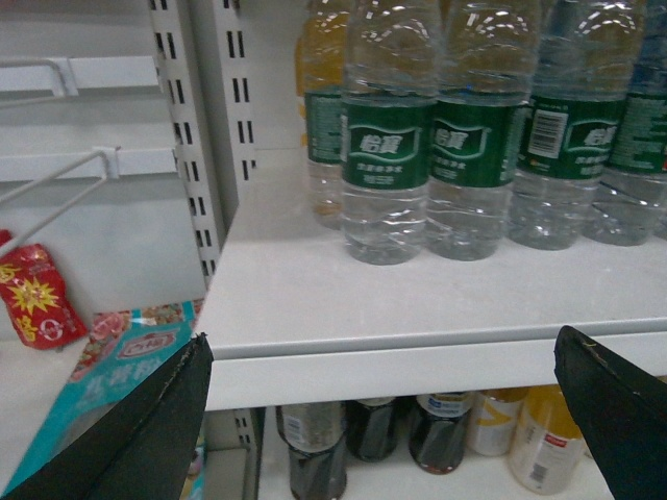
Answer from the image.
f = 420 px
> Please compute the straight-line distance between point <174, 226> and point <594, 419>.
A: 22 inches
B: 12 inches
A
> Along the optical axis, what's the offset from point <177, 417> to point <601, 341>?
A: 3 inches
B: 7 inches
B
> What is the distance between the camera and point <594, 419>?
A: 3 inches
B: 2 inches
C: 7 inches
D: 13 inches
A
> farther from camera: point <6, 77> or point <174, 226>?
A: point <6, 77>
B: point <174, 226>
B
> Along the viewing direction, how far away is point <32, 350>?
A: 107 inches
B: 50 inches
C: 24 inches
C
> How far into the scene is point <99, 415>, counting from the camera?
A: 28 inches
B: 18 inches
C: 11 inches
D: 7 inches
B
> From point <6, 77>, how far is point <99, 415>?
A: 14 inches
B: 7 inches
A
